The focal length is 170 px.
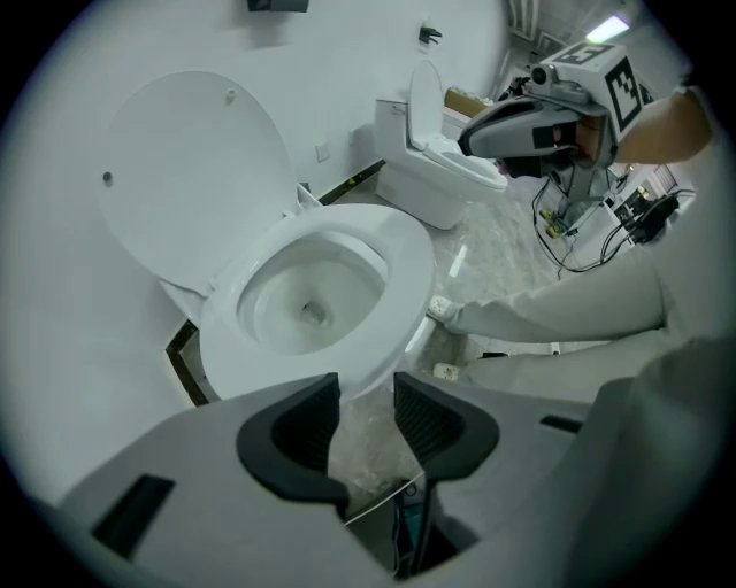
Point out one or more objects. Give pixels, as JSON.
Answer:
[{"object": "dark skirting strip", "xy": [181, 365]}]

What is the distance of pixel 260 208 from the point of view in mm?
336

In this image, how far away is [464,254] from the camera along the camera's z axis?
95.4 cm

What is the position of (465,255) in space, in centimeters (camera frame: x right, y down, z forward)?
(60.3, -21.5, 95.2)

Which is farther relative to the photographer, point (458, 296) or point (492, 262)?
point (492, 262)

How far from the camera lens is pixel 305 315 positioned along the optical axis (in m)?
0.567

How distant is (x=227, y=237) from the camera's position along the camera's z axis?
30.5 centimetres

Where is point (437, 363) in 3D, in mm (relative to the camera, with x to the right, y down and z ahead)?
(318, 321, 699)

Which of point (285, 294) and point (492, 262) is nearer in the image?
point (285, 294)

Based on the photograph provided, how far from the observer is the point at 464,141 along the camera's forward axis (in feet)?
0.354

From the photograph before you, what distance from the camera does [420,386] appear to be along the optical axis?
0.237ft

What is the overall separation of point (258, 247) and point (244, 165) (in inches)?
7.01

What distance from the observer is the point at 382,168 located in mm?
956

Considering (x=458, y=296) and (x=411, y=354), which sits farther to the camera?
(x=458, y=296)

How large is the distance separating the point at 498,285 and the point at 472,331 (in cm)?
48.9

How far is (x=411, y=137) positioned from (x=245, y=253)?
34.84 inches

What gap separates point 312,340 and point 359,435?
1.506ft

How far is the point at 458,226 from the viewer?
1.050 m
